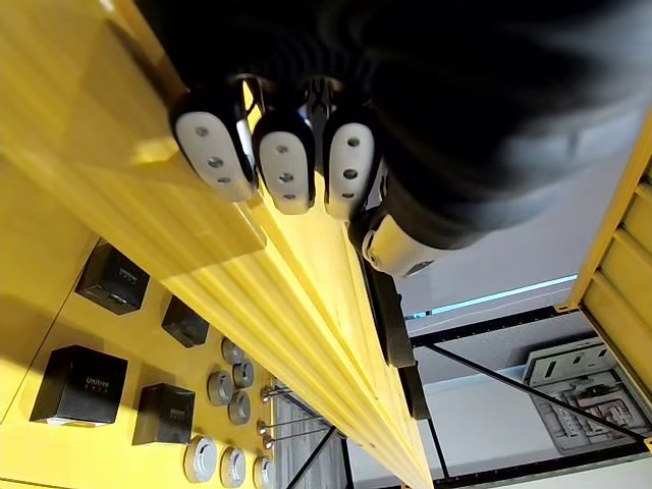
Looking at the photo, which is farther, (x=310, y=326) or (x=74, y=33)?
(x=310, y=326)

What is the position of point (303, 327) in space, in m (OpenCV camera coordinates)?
(-0.012, 0.030, 0.123)

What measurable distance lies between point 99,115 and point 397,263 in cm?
8.3

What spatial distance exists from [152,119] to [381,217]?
2.40 inches

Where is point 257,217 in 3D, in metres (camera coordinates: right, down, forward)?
(-0.025, -0.011, 0.100)

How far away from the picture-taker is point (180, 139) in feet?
0.227

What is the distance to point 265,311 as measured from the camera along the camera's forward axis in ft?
0.362

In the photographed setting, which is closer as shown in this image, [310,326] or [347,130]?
[347,130]

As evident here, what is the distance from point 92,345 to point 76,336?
0.023 meters

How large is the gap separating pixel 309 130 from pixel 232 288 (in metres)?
0.054

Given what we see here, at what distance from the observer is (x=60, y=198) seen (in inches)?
2.79

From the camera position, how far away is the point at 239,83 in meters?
0.070

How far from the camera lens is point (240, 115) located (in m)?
0.073

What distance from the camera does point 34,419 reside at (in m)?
0.326

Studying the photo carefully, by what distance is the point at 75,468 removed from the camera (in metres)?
0.354

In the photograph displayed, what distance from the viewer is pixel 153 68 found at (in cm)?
6.2

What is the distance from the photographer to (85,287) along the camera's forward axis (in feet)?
1.338

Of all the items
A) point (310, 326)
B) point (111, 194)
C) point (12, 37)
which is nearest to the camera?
point (12, 37)

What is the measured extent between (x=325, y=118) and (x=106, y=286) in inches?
17.91

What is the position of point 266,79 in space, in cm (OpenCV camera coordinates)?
(-1.4, -3.6, 6.5)

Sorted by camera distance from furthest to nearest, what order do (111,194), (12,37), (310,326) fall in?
(310,326)
(111,194)
(12,37)

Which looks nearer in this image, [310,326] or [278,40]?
[278,40]

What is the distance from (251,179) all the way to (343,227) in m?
0.263
